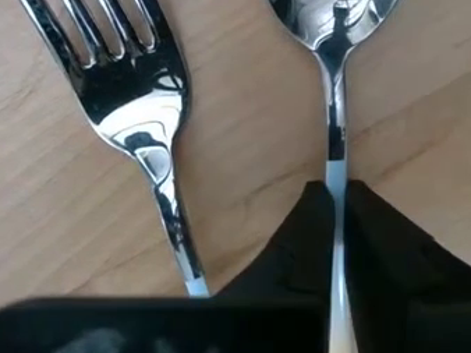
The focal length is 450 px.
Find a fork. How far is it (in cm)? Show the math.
Location: (130, 83)
Edge pixels: (70, 84), (168, 26)
Size in pixels = √((168 - 70)² + (84 - 26)²) = 114 px
Actual size ≈ 2.5 cm
Distance from the camera = focal length · actual size / size in pixels = 450 · 2.5 / 114 = 9.9 cm
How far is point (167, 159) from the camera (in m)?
0.102
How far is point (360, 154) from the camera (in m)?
0.105
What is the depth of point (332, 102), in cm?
10.3
